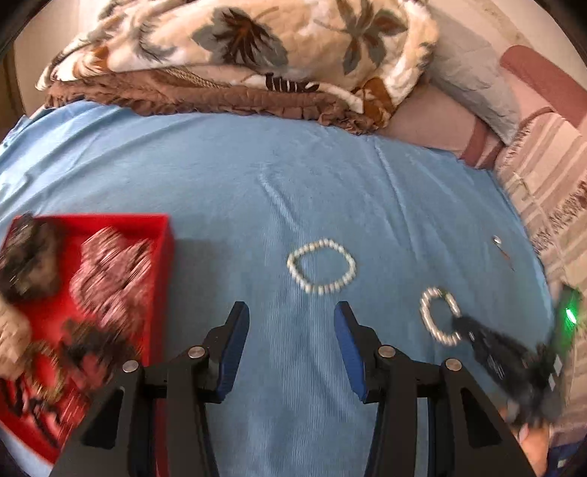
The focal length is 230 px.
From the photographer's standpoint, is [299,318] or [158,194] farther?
[158,194]

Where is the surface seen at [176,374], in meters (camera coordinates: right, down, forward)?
(-0.038, 0.044, 0.059)

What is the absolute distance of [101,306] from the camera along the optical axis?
0.382 feet

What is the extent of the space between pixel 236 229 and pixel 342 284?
11.1cm

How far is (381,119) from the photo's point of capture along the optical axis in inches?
14.48

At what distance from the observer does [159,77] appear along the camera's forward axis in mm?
267

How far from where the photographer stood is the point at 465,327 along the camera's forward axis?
0.181 metres

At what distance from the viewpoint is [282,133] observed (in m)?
0.321

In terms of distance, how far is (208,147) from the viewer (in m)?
0.271

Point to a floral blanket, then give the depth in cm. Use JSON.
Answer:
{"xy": [238, 52], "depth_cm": 23.8}

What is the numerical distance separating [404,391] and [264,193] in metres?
0.224

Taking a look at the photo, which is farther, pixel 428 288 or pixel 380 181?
pixel 380 181

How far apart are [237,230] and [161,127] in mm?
224

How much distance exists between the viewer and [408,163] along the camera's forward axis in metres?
0.360

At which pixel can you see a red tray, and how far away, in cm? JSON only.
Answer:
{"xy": [164, 259], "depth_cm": 16.0}

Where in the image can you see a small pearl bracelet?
[321,271]

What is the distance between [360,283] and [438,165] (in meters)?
0.354

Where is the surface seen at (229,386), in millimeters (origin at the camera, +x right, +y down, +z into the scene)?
(-23, 53, 68)

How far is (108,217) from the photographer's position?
151mm

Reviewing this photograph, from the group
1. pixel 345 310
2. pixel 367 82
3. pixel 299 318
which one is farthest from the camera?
pixel 367 82
